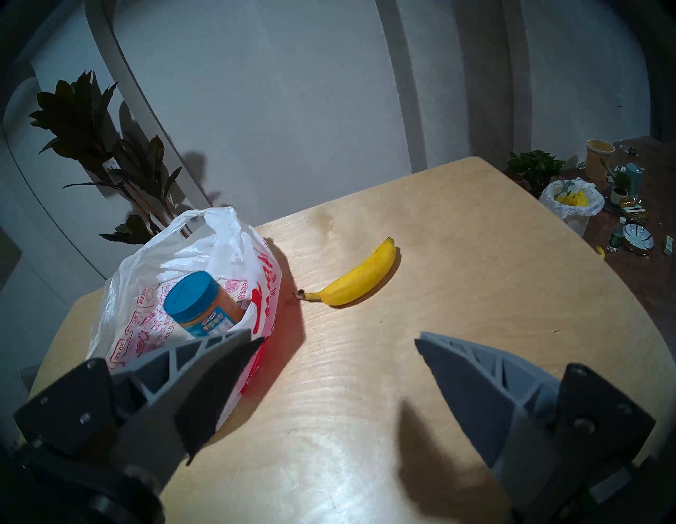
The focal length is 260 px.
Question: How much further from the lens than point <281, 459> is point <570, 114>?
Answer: 105.2 centimetres.

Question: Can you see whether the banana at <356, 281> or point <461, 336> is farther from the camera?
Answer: The banana at <356, 281>.

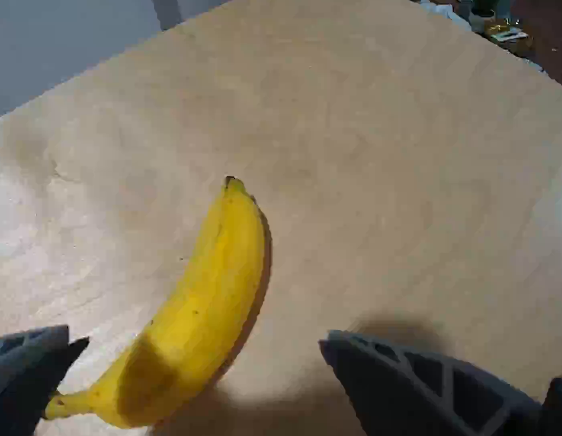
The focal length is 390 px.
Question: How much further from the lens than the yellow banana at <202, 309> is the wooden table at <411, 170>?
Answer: 8.0 centimetres.

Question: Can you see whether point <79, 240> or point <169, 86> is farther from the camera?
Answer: Point <169, 86>.

